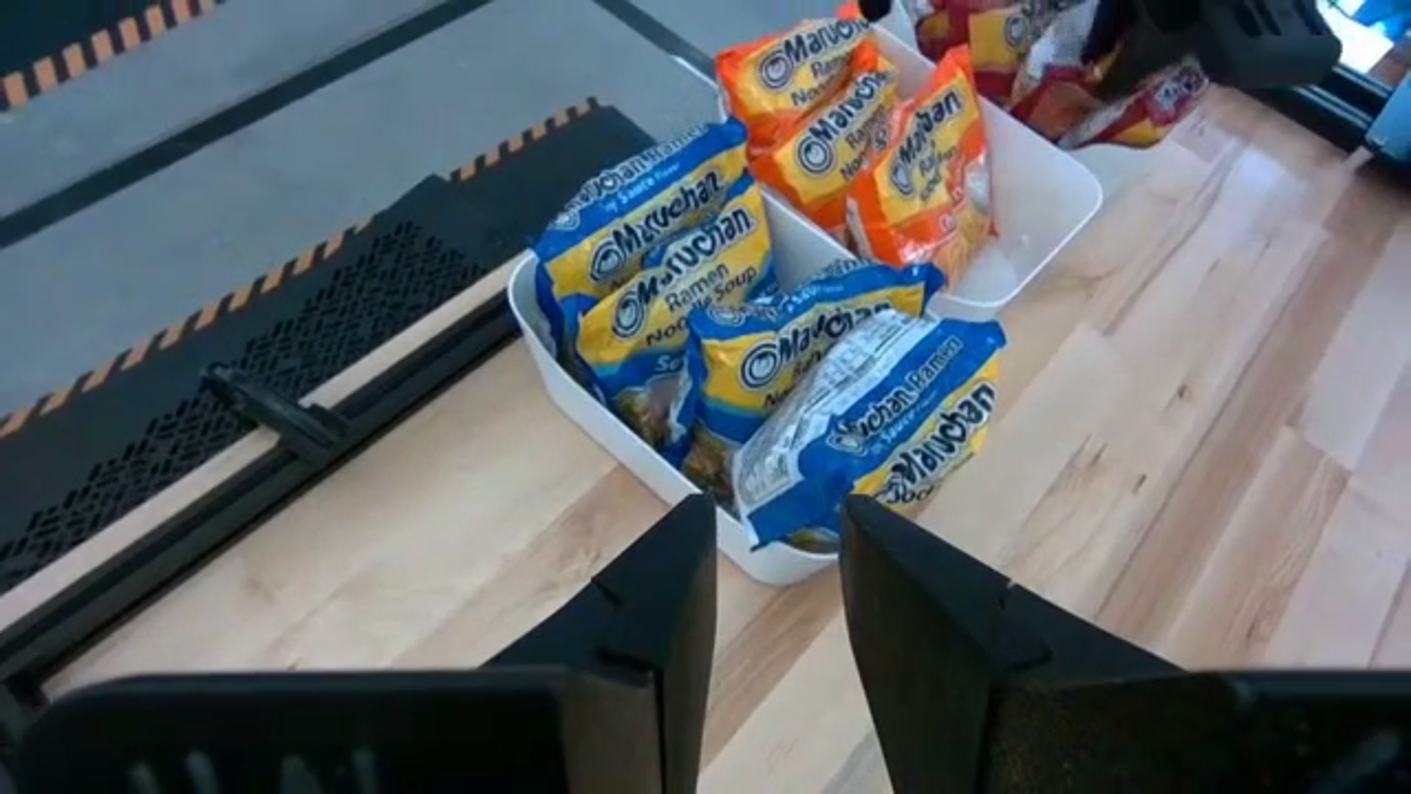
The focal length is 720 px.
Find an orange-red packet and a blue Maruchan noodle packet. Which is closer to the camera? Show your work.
Orange-red packet: at (918, 195), depth: about 37.6 cm
Blue Maruchan noodle packet: at (878, 422), depth: about 28.0 cm
Depths: 28.0 < 37.6
Closer: blue Maruchan noodle packet
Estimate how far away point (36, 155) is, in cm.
147.6
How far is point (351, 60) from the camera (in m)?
1.704
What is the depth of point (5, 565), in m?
0.568
